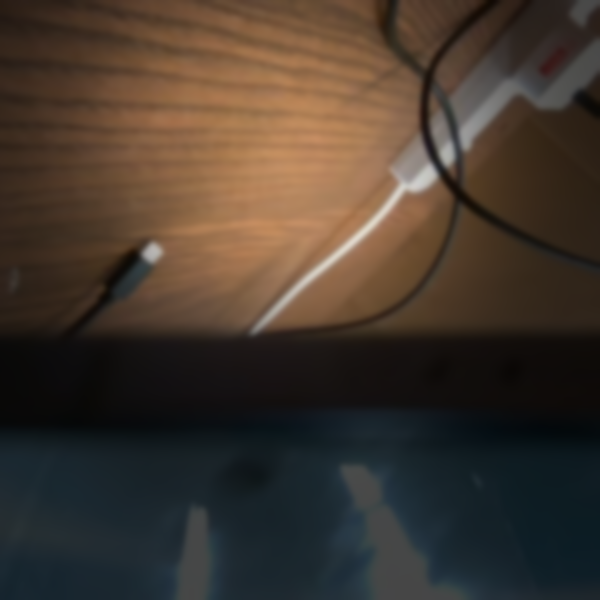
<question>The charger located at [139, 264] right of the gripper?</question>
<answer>No</answer>
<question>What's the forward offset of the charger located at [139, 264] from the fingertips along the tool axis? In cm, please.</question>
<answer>14.0</answer>
